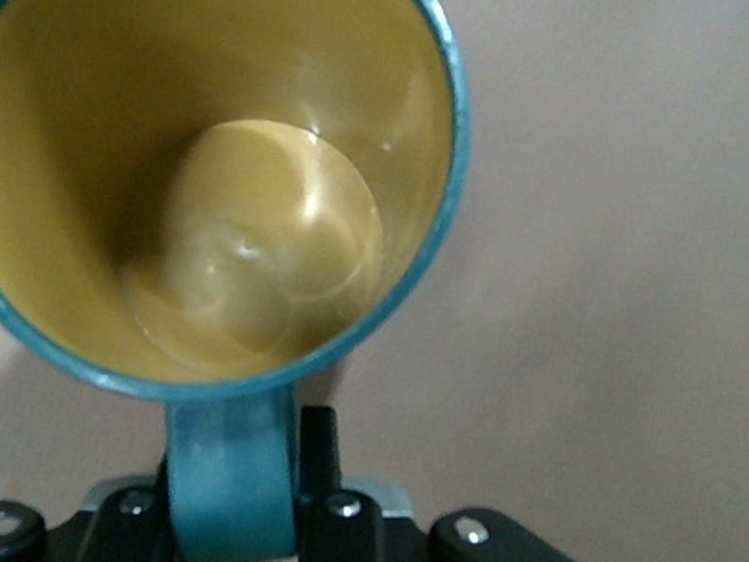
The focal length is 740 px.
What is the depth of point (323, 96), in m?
0.15
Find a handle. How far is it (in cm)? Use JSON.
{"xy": [232, 478], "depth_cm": 11.2}
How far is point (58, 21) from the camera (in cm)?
11.1
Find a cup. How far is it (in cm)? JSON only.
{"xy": [197, 153], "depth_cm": 16.1}
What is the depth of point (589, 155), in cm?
26.8
